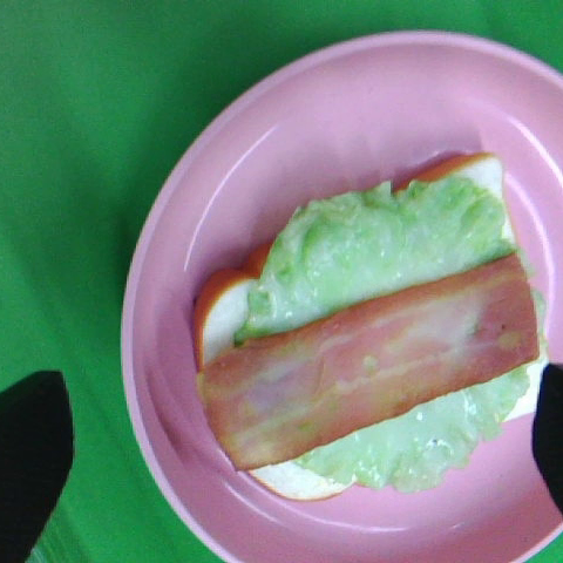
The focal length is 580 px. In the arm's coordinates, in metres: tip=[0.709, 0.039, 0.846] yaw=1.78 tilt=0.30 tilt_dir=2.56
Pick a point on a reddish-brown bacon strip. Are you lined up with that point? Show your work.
Reddish-brown bacon strip: at (285, 393)
Going straight down, the gripper lands at: (246, 310)
Gap right in the picture ≈ 0.012 m
Gap up in the picture ≈ -0.028 m
Picture right, in the arm's axes = (cos(yaw), sin(yaw)) = (cos(1.78), sin(1.78)) = (-0.208, 0.978)
Picture up, in the arm's axes = (-sin(yaw), cos(yaw)) = (-0.978, -0.208)
Move = gap right · picture right + gap up · picture up = 0.012 · (-0.208, 0.978) + (-0.028) · (-0.978, -0.208) = (0.025, 0.018) m
Goal = tip + move = (0.709, 0.039) + (0.025, 0.018) = (0.734, 0.057) m
Length of the move = √(0.025² + 0.018²) = 0.031 m
Lined up (within 0.02 m)? 0.031 ≥ 0.02, so no
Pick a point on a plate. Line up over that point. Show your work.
Plate: at (350, 117)
Going straight down, the gripper lands at: (246, 310)
Gap right in the picture ≈ 0.040 m
Gap up in the picture ≈ 0.068 m
Picture right, in the arm's axes = (cos(yaw), sin(yaw)) = (cos(1.78), sin(1.78)) = (-0.208, 0.978)
Picture up, in the arm's axes = (-sin(yaw), cos(yaw)) = (-0.978, -0.208)
Move = gap right · picture right + gap up · picture up = 0.040 · (-0.208, 0.978) + 0.068 · (-0.978, -0.208) = (-0.075, 0.025) m
Goal = tip + move = (0.709, 0.039) + (-0.075, 0.025) = (0.634, 0.064) m
Length of the move = √((-0.075)² + 0.025²) = 0.079 m
Already lined up (within 0.02 m)? 0.079 ≥ 0.02, so no
